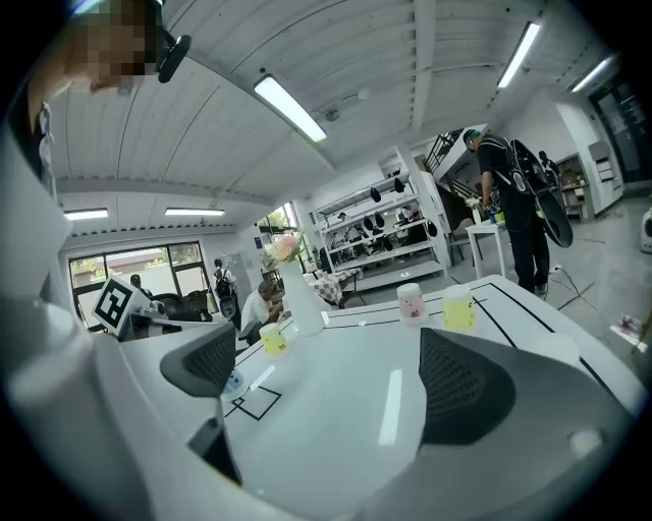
Is the pink cup at [410, 301] nearer to the camera than the yellow cup at [457, 305], or the other way round?
(A) the pink cup (B) the yellow cup
(B) the yellow cup
The point at [193, 278] — depth?
(A) 3.51 m (B) 5.14 m
(A) 3.51 m
Depth ordering question: the point at [246, 186] in front of the point at [446, 262] relative to the camera?
(A) Yes (B) No
(B) No
Estimate how far from the lens the point at [382, 134] is.
(A) 19.25 m (B) 5.01 m (C) 2.56 m (D) 9.82 m
(C) 2.56 m
